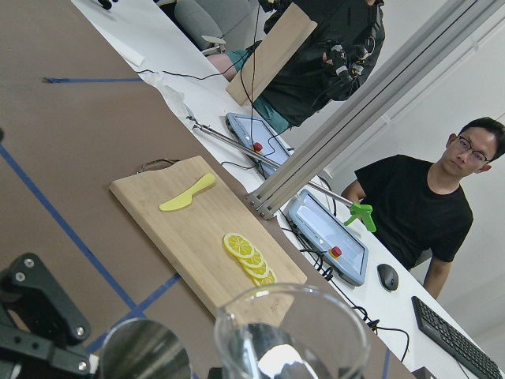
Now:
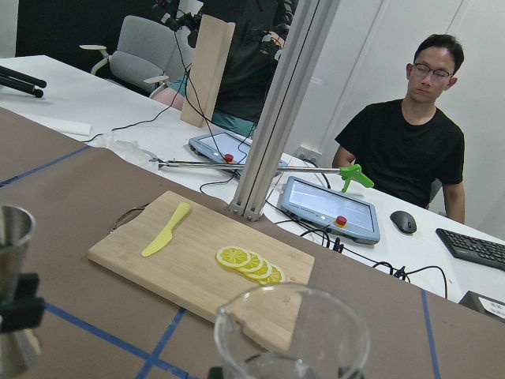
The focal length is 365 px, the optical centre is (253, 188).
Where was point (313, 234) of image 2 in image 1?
[308, 253]
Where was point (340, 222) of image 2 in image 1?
[335, 252]
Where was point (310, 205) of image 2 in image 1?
[313, 224]
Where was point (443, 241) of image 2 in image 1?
[415, 310]
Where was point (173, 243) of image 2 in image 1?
[190, 209]
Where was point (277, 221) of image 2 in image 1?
[281, 227]
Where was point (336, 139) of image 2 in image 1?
[356, 172]
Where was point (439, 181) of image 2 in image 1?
[431, 252]
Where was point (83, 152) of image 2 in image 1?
[134, 83]
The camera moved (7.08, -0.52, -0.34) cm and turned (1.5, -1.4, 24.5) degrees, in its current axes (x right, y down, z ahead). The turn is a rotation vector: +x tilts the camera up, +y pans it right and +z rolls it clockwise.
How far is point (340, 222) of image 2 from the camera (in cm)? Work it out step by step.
Same point in image 1: (335, 252)
Lens distortion: small
With the camera's turn undone = (335, 252) rotated by (-1.5, 1.4, -24.5) degrees = (366, 220)
Parallax in x = 366 - 340 = 26 px
Pixels from centre = 366 - 253 = 113 px
Depth = (focal length × move right - pixels from centre × move ahead) / parallax = (365 × 7.08 - 113 × (-0.34)) / 26 = (2584.2 - (-38.42)) / 26 = 2622.62 / 26 = 100.9 cm
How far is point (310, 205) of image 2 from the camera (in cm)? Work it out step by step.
Same point in image 1: (313, 224)
Lens distortion: small
With the camera's turn undone = (313, 224) rotated by (-1.5, 1.4, -24.5) degrees = (334, 203)
Parallax in x = 334 - 310 = 24 px
Pixels from centre = 334 - 253 = 81 px
Depth = (focal length × move right - pixels from centre × move ahead) / parallax = (365 × 7.08 - 81 × (-0.34)) / 24 = (2584.2 - (-27.54)) / 24 = 2611.74 / 24 = 108.8 cm
